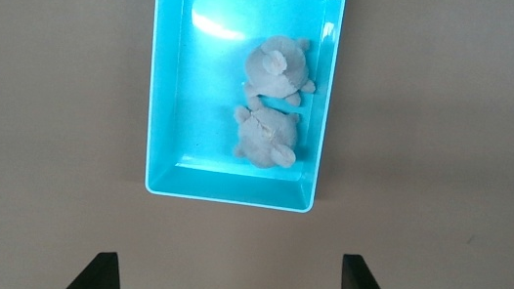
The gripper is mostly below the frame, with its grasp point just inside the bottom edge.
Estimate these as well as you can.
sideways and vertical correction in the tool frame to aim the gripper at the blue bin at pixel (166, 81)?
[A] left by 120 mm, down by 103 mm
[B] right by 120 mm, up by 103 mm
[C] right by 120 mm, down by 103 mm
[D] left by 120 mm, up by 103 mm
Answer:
D
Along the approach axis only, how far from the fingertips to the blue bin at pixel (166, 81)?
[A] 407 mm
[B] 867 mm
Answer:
A
